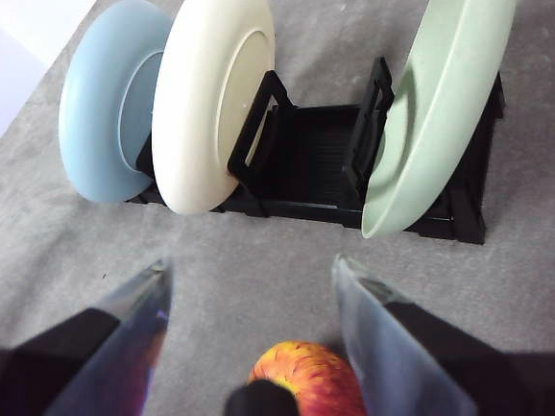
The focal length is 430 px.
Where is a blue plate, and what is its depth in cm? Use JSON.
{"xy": [109, 84], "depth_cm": 36.1}
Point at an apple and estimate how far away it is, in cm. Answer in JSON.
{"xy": [321, 379], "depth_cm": 23.9}
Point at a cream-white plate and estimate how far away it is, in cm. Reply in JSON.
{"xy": [221, 43], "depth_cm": 28.2}
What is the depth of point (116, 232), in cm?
50.4
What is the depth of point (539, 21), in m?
0.357
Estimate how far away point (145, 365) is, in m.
0.107
